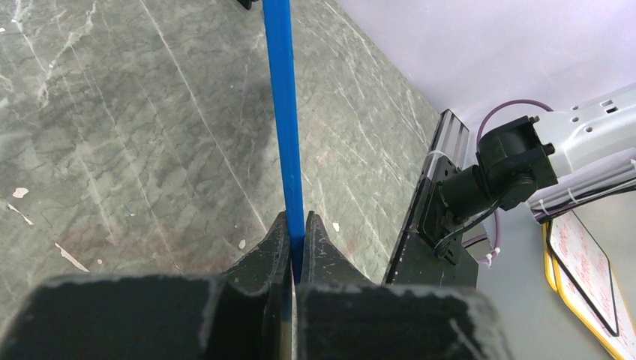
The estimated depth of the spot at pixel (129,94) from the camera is 26.4 cm.
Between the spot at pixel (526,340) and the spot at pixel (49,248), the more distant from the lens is the spot at pixel (526,340).
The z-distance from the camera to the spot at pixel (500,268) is 48.6 cm.
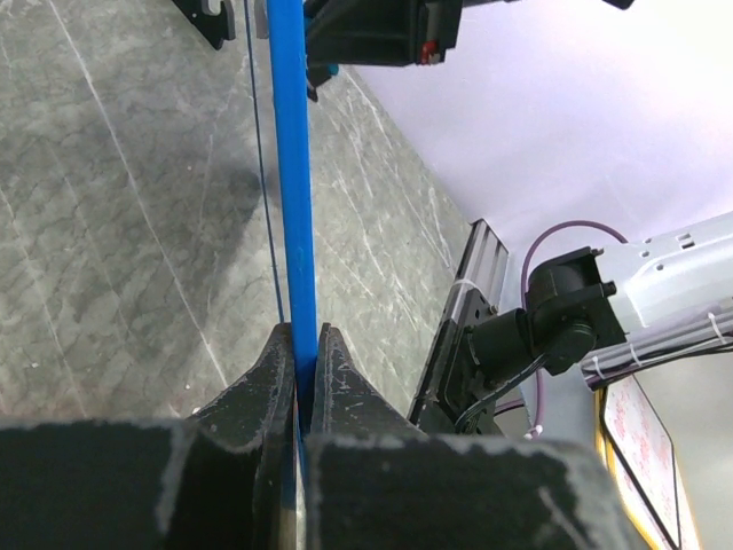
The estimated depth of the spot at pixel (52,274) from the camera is 23.2 cm.
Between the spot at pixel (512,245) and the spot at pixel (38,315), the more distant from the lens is the spot at pixel (512,245).
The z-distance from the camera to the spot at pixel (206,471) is 3.8 cm.
